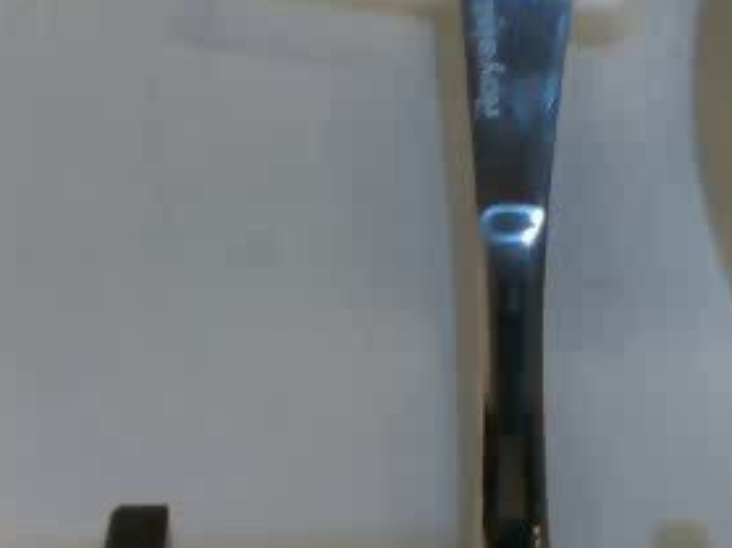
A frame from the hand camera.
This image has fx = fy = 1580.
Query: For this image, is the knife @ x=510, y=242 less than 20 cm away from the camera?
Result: no
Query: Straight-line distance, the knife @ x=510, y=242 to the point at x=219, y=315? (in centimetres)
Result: 5.1
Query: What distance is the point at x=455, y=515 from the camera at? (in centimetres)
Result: 26.5
